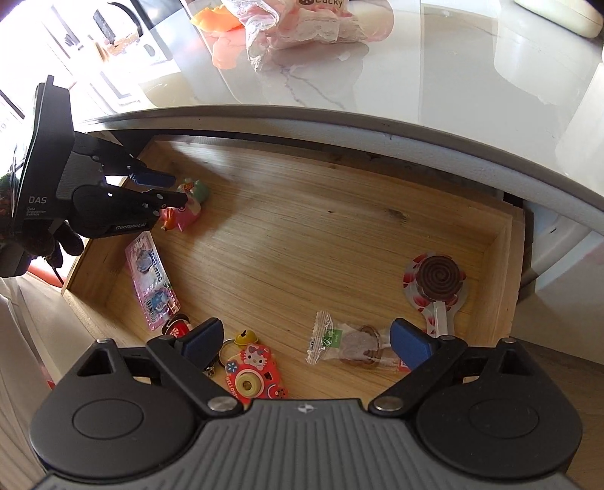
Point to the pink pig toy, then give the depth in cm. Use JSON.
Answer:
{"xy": [187, 209], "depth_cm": 29.6}

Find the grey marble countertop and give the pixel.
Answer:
(434, 75)

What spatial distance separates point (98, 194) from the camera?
0.624 feet

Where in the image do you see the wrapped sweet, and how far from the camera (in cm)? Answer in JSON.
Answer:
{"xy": [351, 345], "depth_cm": 21.7}

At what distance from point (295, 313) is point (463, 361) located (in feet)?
0.596

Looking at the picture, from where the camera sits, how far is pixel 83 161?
0.190m

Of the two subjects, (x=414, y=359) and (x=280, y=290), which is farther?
(x=280, y=290)

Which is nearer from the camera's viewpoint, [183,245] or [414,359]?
[414,359]

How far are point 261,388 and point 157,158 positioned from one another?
30.6 centimetres

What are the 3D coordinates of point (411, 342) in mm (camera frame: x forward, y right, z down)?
(101, 42, 34)

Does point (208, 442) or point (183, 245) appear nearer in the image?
point (208, 442)

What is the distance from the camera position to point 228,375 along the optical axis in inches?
8.86

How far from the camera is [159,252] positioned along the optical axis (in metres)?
0.302

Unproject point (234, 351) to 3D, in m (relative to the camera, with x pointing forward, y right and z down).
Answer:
(0.241, -0.063, 0.086)

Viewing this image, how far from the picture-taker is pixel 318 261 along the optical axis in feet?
0.843

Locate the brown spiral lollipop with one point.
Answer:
(440, 281)

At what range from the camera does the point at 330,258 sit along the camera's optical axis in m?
0.255

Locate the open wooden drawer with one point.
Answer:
(487, 241)

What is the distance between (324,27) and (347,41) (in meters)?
0.018

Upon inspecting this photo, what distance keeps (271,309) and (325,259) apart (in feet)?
0.219

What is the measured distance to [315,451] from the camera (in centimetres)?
4.3

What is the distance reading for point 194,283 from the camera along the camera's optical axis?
0.277 m
